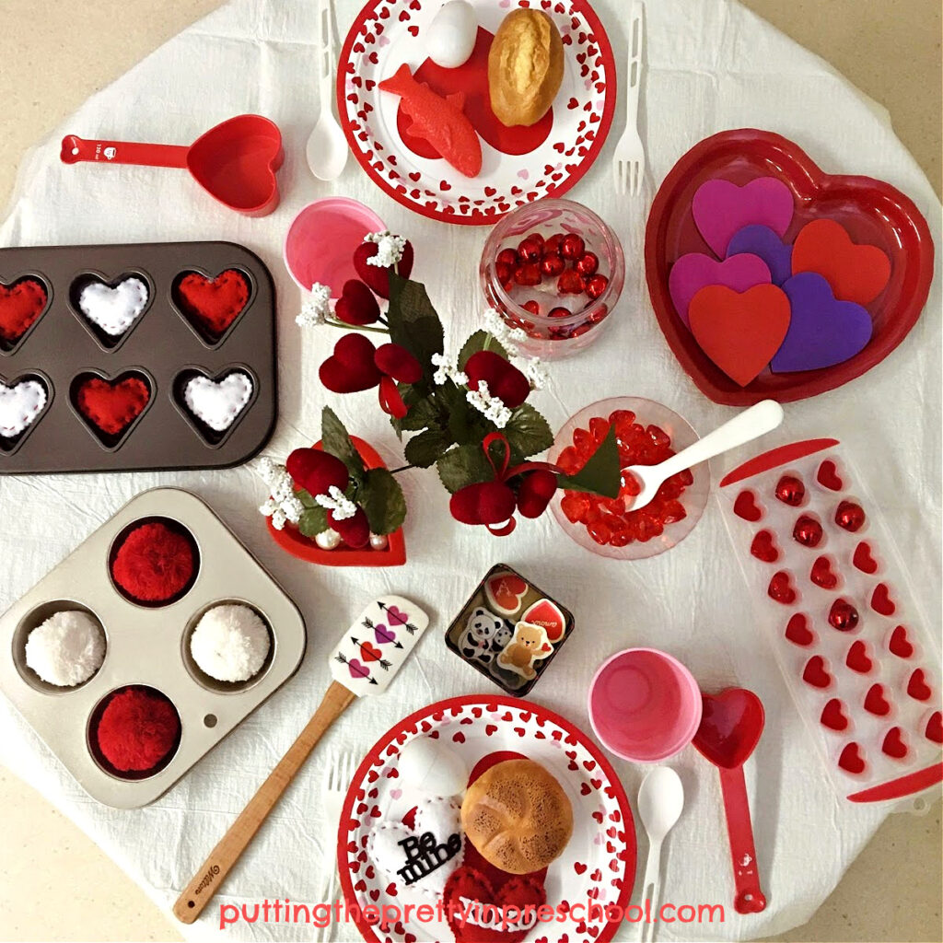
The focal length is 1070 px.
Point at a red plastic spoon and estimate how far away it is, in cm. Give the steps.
Pixel: (730, 757)
Edge pixels: (726, 690), (749, 912)
Span in the image = √((749 − 726)² + (912 − 690)²) = 223 px
Actual span ≈ 16.8 cm
Depth = focal length × actual span / span in the image = 1070 × 16.8 / 223 = 80.6 cm
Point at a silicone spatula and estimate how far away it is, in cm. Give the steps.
Pixel: (352, 681)
Edge pixels: (180, 918), (408, 601)
Span in the image = √((408 − 180)² + (918 − 601)²) = 390 px
Actual span ≈ 29.8 cm
Depth = focal length × actual span / span in the image = 1070 × 29.8 / 390 = 81.8 cm
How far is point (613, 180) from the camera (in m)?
0.855
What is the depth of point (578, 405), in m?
0.837
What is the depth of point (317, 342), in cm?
85.2
